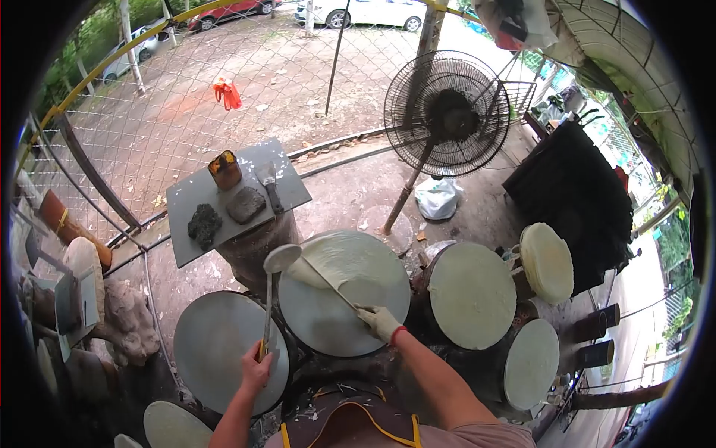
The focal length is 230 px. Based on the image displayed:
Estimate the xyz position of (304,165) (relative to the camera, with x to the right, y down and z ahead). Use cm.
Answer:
(-47.5, -53.7, 188.6)

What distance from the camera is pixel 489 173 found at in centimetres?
236.8

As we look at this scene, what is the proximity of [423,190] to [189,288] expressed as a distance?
1.985 metres

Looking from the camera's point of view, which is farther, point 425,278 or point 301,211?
point 301,211

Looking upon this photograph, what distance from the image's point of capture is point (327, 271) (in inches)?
25.90

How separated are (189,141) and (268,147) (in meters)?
2.304

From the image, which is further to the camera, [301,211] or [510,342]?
[301,211]

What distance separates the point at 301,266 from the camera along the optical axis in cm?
62.2

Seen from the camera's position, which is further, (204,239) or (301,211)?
(301,211)

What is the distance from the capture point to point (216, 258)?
1385 millimetres

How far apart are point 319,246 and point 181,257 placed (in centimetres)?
44.1

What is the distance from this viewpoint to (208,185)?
62.1 centimetres

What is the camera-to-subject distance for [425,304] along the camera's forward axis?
69.4 centimetres

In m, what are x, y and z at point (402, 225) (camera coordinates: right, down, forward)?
(0.318, -0.016, 1.703)

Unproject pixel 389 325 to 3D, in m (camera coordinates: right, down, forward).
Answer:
(0.070, 0.235, 0.512)

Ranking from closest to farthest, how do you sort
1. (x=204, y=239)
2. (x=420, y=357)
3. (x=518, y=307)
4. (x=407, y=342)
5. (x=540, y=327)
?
1. (x=420, y=357)
2. (x=407, y=342)
3. (x=204, y=239)
4. (x=540, y=327)
5. (x=518, y=307)

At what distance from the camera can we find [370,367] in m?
1.222

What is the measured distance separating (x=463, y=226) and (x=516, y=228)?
2.982ft

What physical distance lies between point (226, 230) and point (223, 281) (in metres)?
0.993

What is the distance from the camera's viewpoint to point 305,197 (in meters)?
0.678

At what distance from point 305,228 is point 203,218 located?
108.2 centimetres

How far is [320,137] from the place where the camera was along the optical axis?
7.257 ft

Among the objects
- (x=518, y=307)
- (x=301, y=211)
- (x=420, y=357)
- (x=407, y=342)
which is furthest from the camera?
(x=301, y=211)
